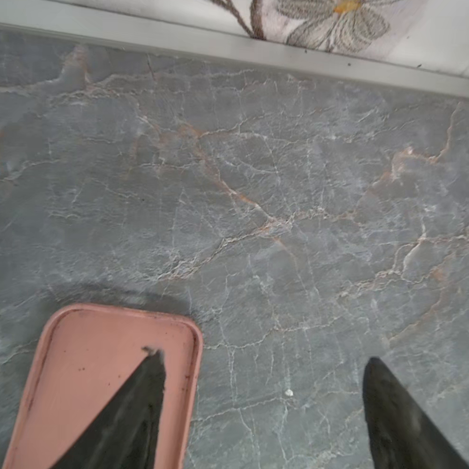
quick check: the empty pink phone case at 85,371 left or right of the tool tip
For the empty pink phone case at 85,371, it's left.
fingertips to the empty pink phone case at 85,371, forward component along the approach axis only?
Approximately 39 mm.
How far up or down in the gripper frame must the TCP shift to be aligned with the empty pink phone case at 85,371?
The gripper's vertical error to the empty pink phone case at 85,371, expressed in its own frame, is 53 mm down.
